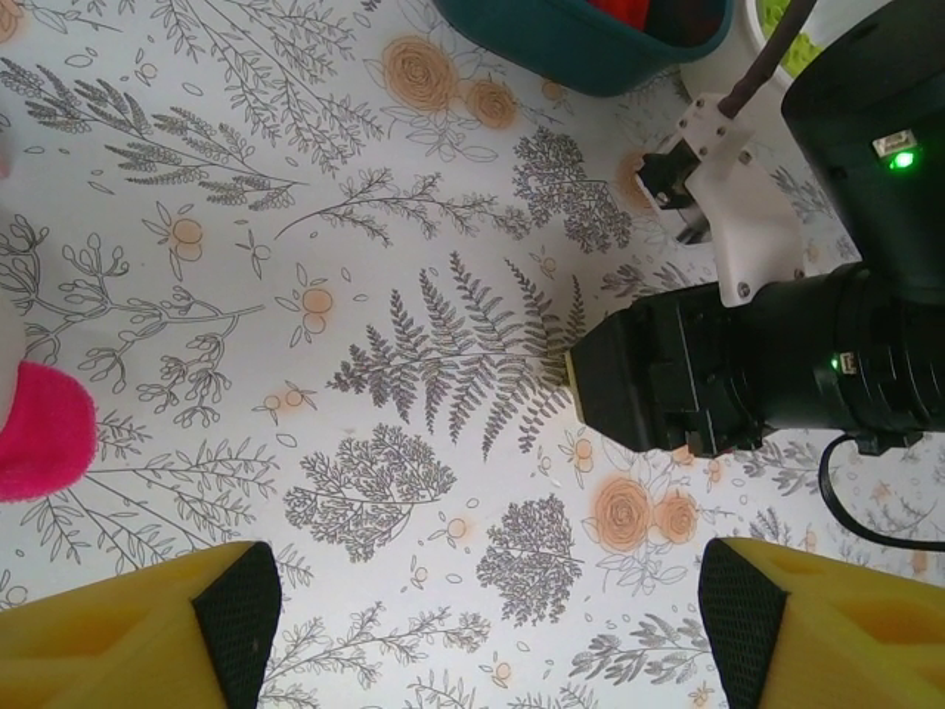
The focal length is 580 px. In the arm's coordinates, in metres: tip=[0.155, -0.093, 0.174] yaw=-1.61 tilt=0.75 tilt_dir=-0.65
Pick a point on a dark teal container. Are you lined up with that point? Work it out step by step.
Dark teal container: at (566, 40)
Spot straight below the gripper: (300, 490)
Gap right in the image ~ 0.113 m
Gap up in the image ~ 0.212 m
Image right, in the arm's axes = (cos(yaw), sin(yaw)) = (cos(-1.61), sin(-1.61)) = (-0.039, -0.999)
Image up, in the arm's axes = (-sin(yaw), cos(yaw)) = (0.999, -0.039)
Move = gap right * image right + gap up * image up = 0.113 * (-0.039, -0.999) + 0.212 * (0.999, -0.039) = (0.207, -0.121) m
Target = tip + move = (0.155, -0.093) + (0.207, -0.121) = (0.362, -0.214) m
Length of the move = sqrt(0.207**2 + (-0.121)**2) = 0.240 m
Lined up (within 0.02 m)? 0.240 >= 0.02, so no
